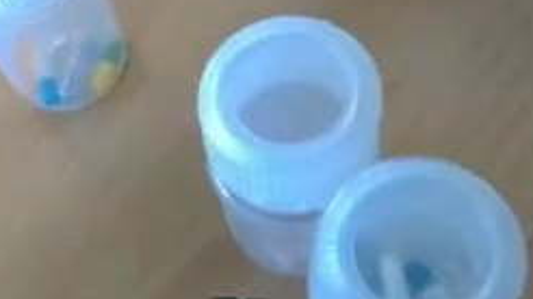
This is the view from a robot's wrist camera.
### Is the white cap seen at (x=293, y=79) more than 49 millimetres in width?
No

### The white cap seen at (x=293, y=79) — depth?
About 12.4 centimetres

